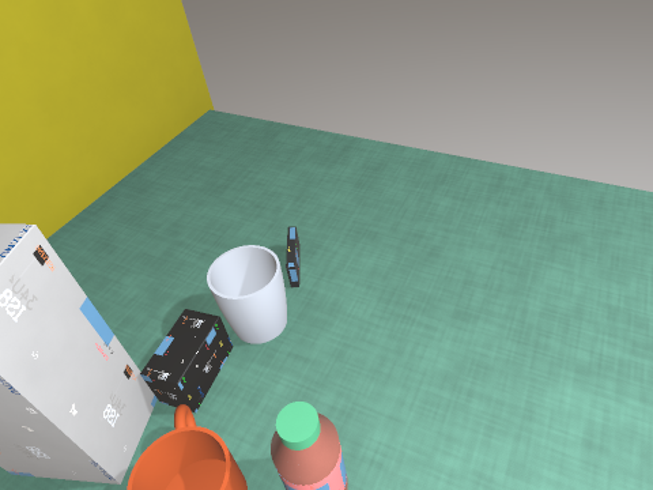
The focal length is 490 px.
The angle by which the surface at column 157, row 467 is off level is 90°.
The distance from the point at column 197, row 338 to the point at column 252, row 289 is 100 mm.
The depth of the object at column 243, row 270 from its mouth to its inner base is 84 mm.
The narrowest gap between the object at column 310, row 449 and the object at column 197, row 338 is 118 mm.
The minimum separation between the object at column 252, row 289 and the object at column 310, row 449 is 132 mm.
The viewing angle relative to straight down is 46°.
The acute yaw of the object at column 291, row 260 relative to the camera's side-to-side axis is 89°.
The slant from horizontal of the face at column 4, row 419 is 90°.
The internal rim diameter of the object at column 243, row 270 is 68 mm.
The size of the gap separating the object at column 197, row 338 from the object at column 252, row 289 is 6 mm.
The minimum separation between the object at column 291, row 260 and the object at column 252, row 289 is 22 mm.
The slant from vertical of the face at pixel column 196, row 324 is 90°.
